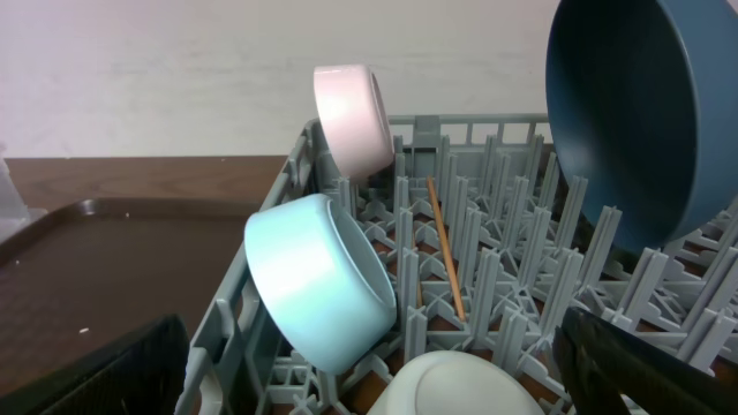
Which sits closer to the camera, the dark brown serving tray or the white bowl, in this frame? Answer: The white bowl.
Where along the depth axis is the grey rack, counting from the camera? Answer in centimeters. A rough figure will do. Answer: About 32 cm.
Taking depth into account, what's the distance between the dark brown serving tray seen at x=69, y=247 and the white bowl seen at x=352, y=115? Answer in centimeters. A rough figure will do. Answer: About 35 cm.
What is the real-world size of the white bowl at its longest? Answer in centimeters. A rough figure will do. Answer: About 10 cm.
